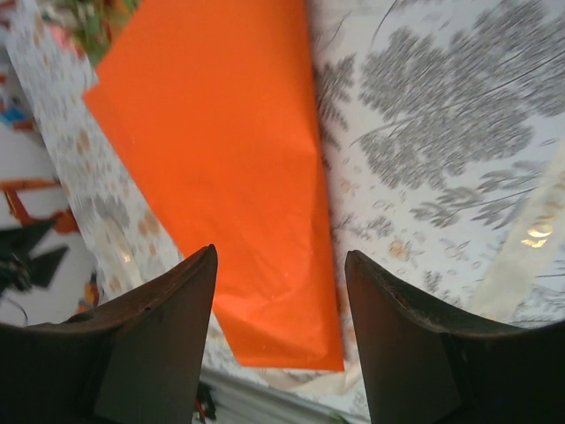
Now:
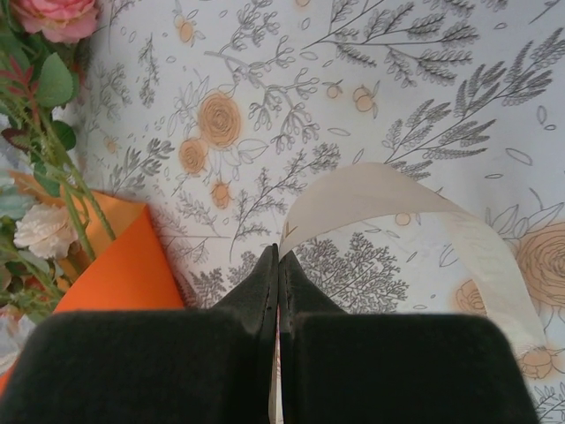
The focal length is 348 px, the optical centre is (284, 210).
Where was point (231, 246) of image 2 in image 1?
[380, 24]
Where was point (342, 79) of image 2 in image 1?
out of view
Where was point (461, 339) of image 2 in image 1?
on the gripper
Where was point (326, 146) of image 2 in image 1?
out of view
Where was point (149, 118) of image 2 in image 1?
out of view
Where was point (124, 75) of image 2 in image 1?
out of view
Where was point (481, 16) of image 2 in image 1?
out of view
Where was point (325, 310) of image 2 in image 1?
on the gripper
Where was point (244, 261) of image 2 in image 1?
[391, 43]
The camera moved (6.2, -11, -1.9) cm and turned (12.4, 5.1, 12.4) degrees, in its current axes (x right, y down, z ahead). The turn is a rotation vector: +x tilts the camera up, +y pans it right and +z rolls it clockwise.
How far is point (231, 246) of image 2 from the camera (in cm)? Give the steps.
In image 1: (380, 24)
Lens distortion: small
Corrected for the turn = (380, 24) rotated by (-12.4, -5.1, -12.4) degrees = (311, 103)
Parallax in y = 103 - 246 = -143 px
Pixels from centre = 103 - 210 = -107 px
Depth = (focal length * move down - pixels from centre * move ahead) / parallax = (348 * (-11) - (-107) * (-1.9)) / (-143) = (-3828 - 203.3) / (-143) = -4031.3 / (-143) = 28.2 cm
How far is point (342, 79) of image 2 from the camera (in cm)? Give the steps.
In image 1: out of view, so can't triangulate
Depth by eye ≈ 19.6 cm
